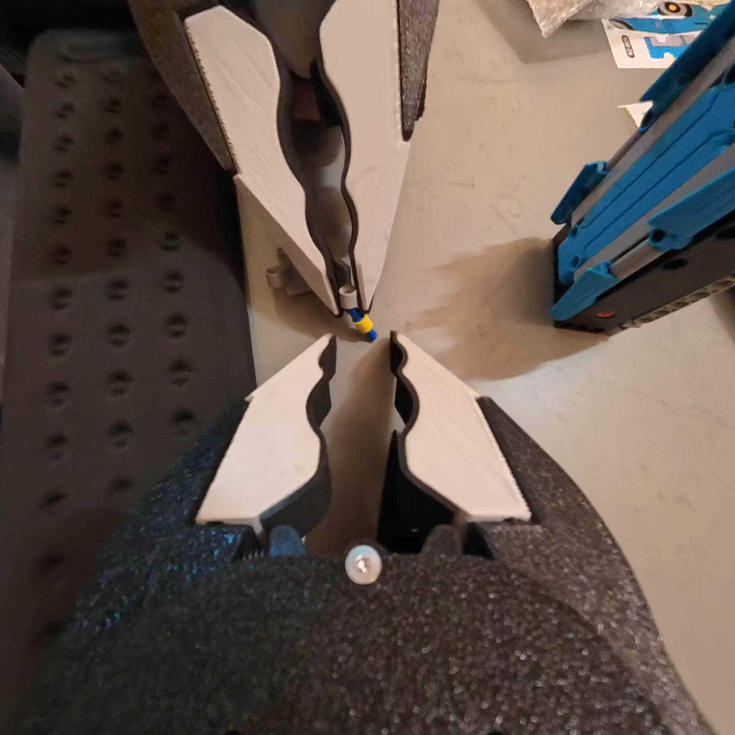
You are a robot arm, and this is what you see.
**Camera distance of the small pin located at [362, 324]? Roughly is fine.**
6 in.

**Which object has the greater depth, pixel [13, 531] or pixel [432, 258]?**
Pixel [432, 258].

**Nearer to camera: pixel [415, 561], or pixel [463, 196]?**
Pixel [415, 561].

